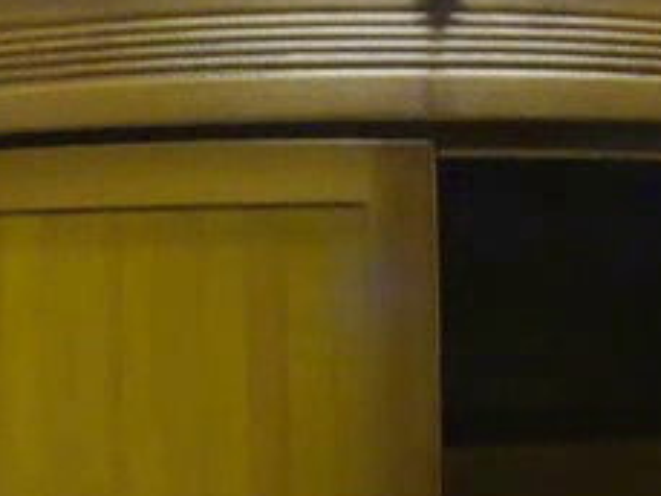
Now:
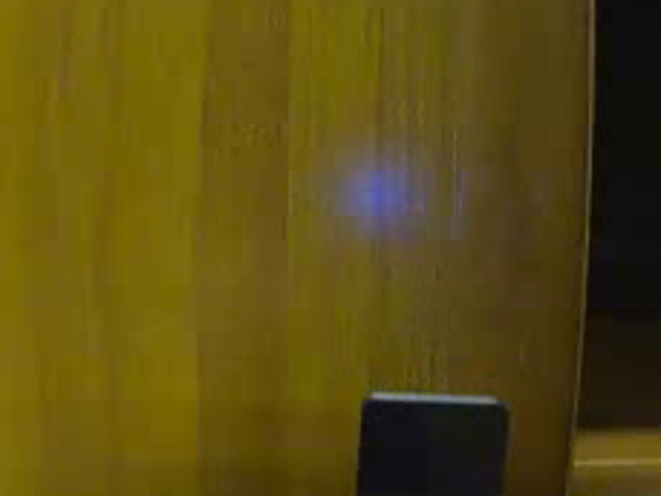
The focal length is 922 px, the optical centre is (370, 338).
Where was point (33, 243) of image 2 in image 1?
[163, 437]
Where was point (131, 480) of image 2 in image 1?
out of view
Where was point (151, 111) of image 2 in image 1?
[219, 372]
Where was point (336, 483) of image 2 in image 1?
out of view
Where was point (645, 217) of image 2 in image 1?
[563, 359]
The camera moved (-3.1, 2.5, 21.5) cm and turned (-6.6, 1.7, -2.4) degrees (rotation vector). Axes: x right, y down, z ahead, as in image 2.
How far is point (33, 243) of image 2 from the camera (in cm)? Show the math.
In image 1: (163, 437)
Lens distortion: too large to triangulate
Estimated depth ≈ 20.2 cm
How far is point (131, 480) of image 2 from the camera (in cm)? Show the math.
In image 1: out of view, so can't triangulate
Estimated depth ≈ 21.9 cm
